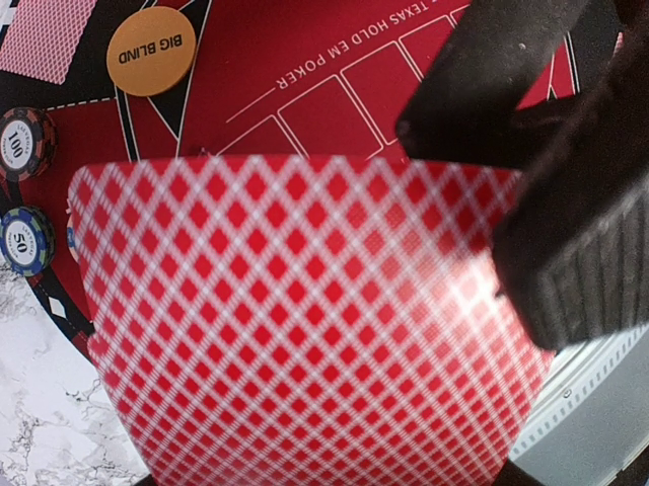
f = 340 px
### How far away from the viewer does pixel (588, 468) sit in metres?
Roughly 0.340 m.

### How do pixel (61, 326) and pixel (533, 392) compare, which is closer to the camera?
It's pixel (533, 392).

### From pixel (61, 326), how far is pixel (588, 468) in metres?
Roughly 0.650 m.

### ok so pixel (172, 51) and pixel (501, 333), which one is further away from the camera in this shot
Pixel (172, 51) lies farther out.

### Who's closer to the camera, pixel (273, 311) or pixel (122, 462)?
Pixel (273, 311).

